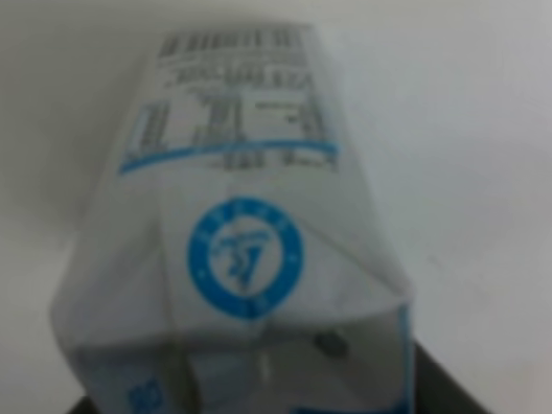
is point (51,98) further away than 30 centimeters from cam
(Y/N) N
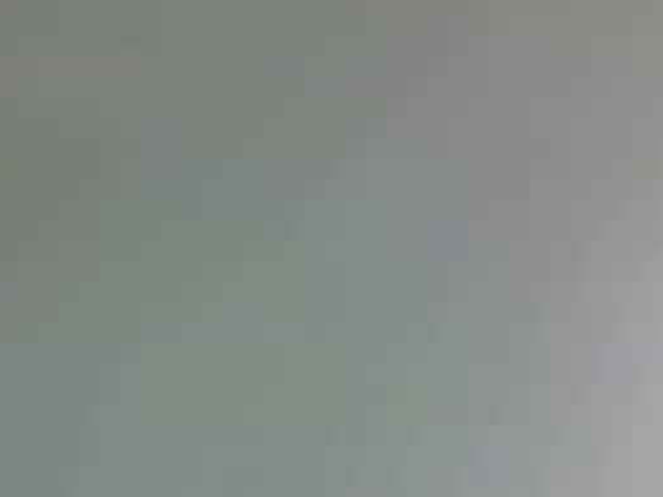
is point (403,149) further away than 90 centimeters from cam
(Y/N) N
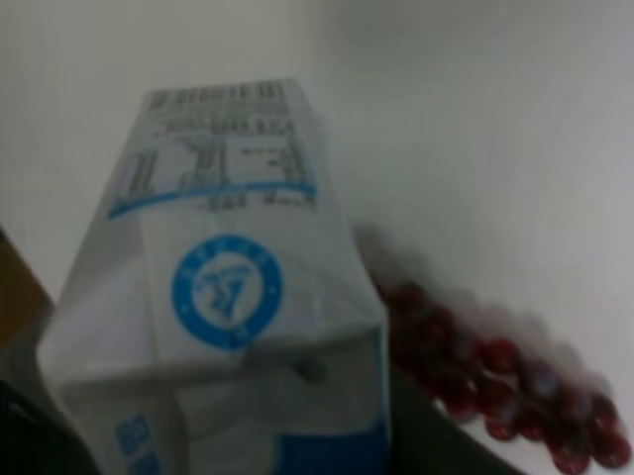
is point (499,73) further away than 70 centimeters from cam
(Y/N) N
